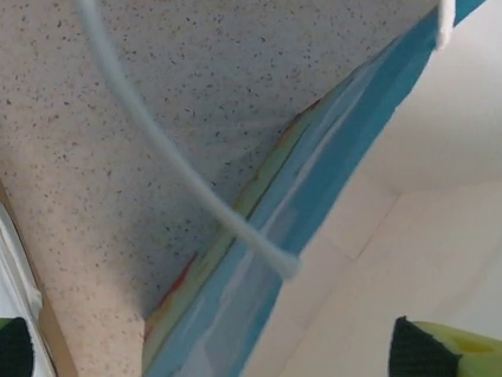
In which direction and by how much should the end effector translate sideways to align with the bag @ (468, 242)?
(A) right 150 mm
(B) left 150 mm
A
how far in front of the tool tip is the bag, along the approach
(A) 704 mm
(B) 72 mm
(C) 155 mm
(D) 330 mm
C
